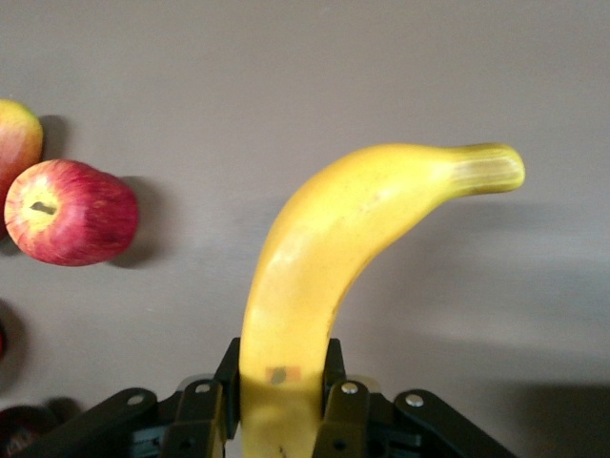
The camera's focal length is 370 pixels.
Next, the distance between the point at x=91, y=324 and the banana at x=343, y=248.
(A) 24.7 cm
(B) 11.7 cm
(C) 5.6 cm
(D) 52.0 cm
(A) 24.7 cm
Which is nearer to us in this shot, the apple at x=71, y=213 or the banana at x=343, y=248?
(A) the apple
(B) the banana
(B) the banana
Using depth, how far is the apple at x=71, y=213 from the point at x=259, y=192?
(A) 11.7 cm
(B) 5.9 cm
(A) 11.7 cm
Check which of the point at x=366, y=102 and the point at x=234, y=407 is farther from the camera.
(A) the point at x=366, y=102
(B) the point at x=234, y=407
(A) the point at x=366, y=102
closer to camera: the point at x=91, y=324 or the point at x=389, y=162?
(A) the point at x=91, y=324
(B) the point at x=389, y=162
(B) the point at x=389, y=162
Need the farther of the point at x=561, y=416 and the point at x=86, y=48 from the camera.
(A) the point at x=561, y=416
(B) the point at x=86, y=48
(B) the point at x=86, y=48
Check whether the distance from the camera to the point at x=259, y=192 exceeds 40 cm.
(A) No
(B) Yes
(A) No
